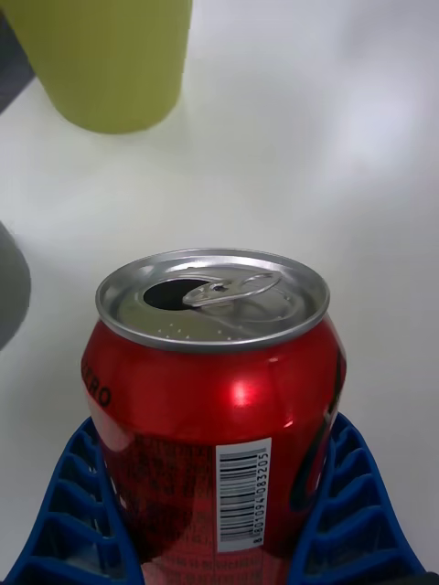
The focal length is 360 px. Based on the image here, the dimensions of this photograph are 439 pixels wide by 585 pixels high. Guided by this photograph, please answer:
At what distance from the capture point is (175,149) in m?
0.408

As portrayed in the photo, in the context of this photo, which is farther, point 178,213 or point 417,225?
point 417,225

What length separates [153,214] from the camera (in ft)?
1.241

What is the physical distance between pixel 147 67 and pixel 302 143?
20.0 cm

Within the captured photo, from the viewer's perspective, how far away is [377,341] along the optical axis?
1.206ft

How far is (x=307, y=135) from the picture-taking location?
1.441 feet

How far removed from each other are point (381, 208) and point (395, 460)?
272mm

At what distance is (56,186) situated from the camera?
37.5 cm

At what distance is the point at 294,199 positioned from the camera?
40.8 cm

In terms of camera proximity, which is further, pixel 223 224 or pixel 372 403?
pixel 223 224

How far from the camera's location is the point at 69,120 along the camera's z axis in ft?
1.306

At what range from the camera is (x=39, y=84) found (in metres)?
0.411

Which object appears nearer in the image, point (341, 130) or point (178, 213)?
point (178, 213)

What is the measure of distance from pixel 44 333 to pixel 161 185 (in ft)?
0.635

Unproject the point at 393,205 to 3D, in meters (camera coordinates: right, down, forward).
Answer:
(0.209, -0.106, 0.424)

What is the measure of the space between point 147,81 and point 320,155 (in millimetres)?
214

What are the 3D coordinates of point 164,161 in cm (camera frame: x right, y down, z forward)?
(-6.0, -14.9, 40.1)

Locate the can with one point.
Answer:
(215, 384)
